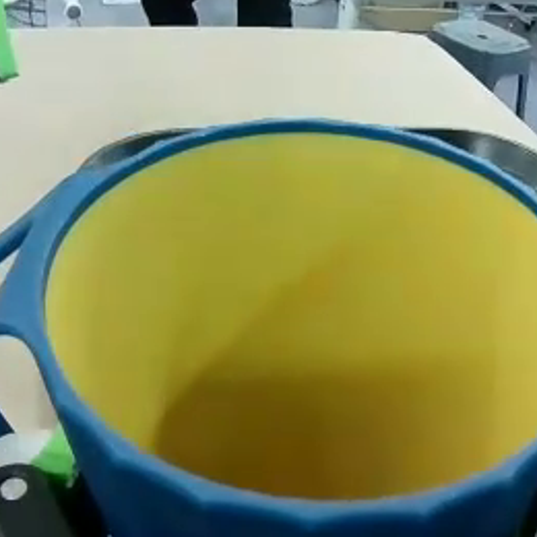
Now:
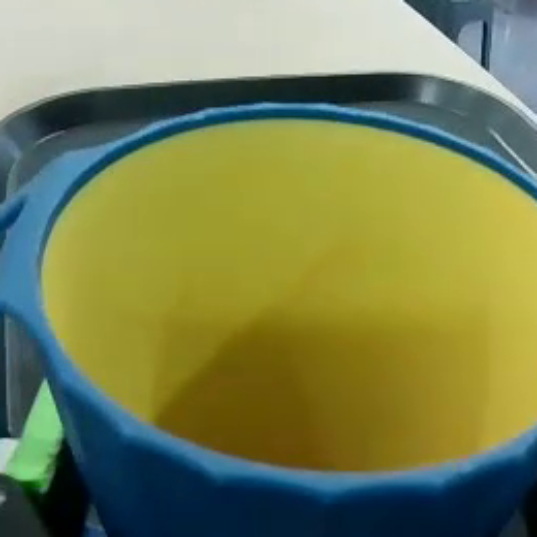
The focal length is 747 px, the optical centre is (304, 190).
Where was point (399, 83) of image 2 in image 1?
[455, 140]
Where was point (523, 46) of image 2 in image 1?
out of view
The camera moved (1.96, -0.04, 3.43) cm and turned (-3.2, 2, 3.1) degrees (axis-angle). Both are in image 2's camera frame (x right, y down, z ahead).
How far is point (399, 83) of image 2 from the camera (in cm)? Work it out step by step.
Same point in image 1: (455, 140)
Lens distortion: small
Without the rotation = (455, 140) rotated by (3.2, -2, -3.1) degrees = (425, 91)
Parallax in x = 425 - 399 = 26 px
Pixels from centre = 425 - 304 = 121 px
Depth = (focal length * move right - pixels from centre * move ahead) / parallax = (747 * 1.96 - 121 * 3.43) / 26 = (1464.12 - 415.03) / 26 = 1049.09 / 26 = 40.3 cm
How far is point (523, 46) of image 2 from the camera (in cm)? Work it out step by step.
Same point in image 1: out of view, so can't triangulate
Depth by eye: about 273.0 cm
